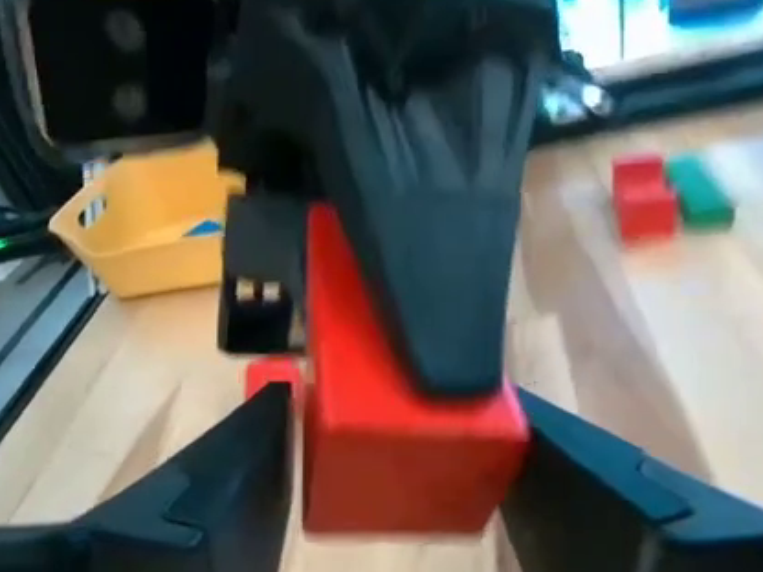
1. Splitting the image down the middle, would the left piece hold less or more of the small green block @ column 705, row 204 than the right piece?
less
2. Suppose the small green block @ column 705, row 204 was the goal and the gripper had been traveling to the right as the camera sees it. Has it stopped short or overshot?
stopped short
